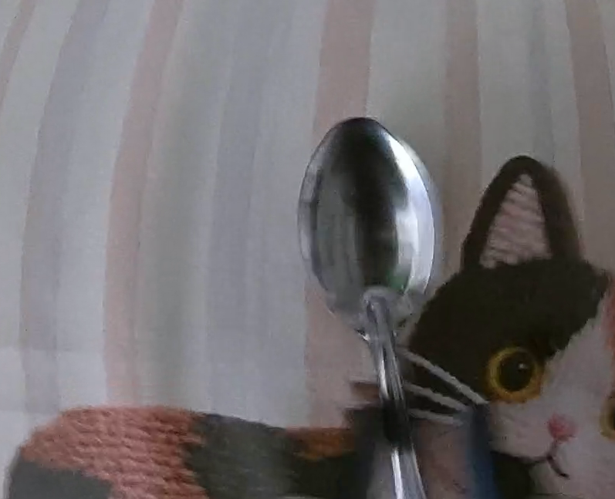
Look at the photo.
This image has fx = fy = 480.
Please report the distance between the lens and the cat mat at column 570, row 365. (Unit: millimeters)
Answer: Maybe 114 millimetres.
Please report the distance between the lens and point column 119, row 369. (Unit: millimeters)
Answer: Maybe 135 millimetres.
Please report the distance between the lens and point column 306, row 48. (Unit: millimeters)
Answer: Maybe 139 millimetres.
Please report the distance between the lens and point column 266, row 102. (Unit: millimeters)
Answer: Maybe 138 millimetres.
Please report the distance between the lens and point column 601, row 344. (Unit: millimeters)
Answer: Maybe 115 millimetres.
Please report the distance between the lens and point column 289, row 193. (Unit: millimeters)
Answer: Maybe 134 millimetres.
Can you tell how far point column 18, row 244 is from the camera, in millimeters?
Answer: Looks like 145 millimetres.
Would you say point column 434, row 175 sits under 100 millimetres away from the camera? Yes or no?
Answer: no
